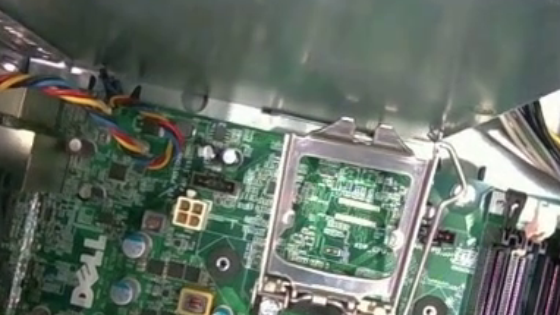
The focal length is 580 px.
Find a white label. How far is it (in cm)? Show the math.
Location: (88, 276)
Edge pixels: (80, 307), (96, 238)
Size in the image = sqrt((96 - 80)^2 + (307 - 238)^2) = 71 px
Actual size ≈ 2.5 cm
Distance from the camera = focal length * actual size / size in the image = 580 * 2.5 / 71 = 20.4 cm
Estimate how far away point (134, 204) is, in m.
0.21
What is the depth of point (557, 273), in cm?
20.0
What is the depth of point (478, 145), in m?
0.22
